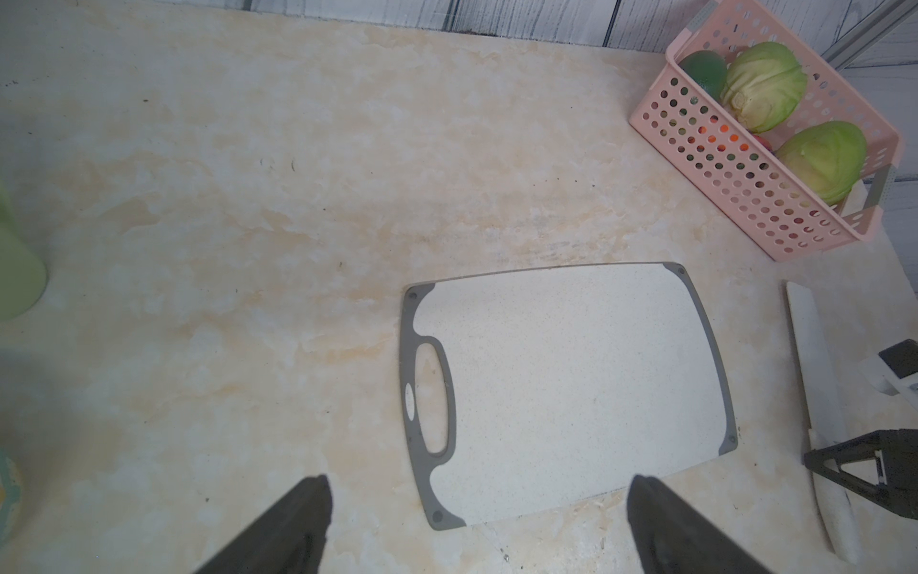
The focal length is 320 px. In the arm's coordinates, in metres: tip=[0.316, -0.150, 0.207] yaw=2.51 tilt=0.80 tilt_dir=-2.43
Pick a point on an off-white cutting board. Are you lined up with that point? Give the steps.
Off-white cutting board: pixel (571, 388)
Spot straight below the gripper: (414, 430)
Offset right in the picture ≈ 0.147 m
Offset up in the picture ≈ 0.033 m
Picture right, in the arm's axes = (cos(yaw), sin(yaw)) = (cos(2.51), sin(2.51)) = (-0.807, 0.590)
Picture up, in the arm's axes = (-sin(yaw), cos(yaw)) = (-0.590, -0.807)
Move = offset right × picture right + offset up × picture up = 0.147 × (-0.807, 0.590) + 0.033 × (-0.590, -0.807) = (-0.138, 0.060) m
Goal = tip + move = (0.316, -0.150) + (-0.138, 0.060) = (0.178, -0.090) m
Length of the move = √((-0.138)² + 0.060²) = 0.150 m
Lined up (within 0.02 m)? 0.150 ≥ 0.02, so no
